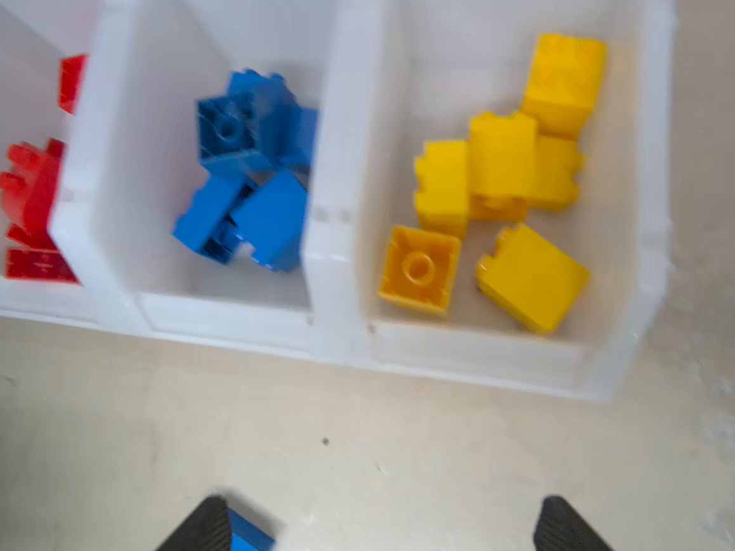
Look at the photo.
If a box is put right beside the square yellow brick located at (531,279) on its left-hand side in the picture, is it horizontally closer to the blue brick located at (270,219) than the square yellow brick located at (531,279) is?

Yes

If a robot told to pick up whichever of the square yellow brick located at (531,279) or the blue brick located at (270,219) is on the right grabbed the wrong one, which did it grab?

The blue brick

